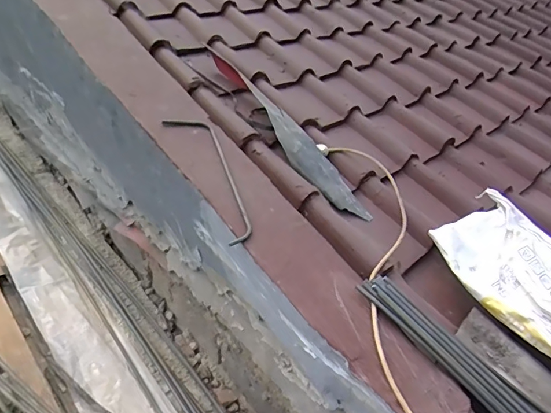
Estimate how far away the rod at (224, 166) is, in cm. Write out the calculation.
Edges: (176, 119), (244, 242)
Real span ~ 27.8 cm
Span in the image = sqrt((244 - 176)**2 + (242 - 119)**2) = 141 px
Focal length ~ 430 px
Distance from the camera = focal length * real span / span in the image = 430 * 27.8 / 141 = 84.8 cm
